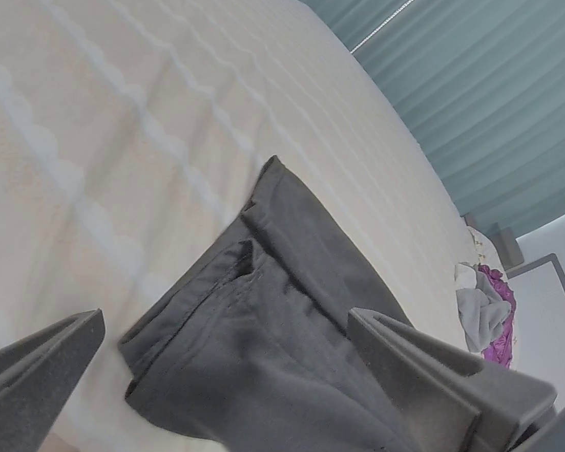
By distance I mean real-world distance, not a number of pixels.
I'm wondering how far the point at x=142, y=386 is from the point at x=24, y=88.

Just about 186 mm.

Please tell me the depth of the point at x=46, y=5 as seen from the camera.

Its depth is about 117 mm.

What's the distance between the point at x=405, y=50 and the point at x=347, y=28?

That's roughly 372 mm.

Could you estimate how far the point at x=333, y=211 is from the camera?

Somewhere near 319 mm.

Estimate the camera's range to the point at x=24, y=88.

Approximately 99 mm.

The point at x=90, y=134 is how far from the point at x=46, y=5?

Roughly 150 mm in a straight line.

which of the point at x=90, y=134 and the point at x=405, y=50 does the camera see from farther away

the point at x=405, y=50

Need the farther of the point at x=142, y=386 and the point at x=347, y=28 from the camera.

The point at x=347, y=28 is the farther one.

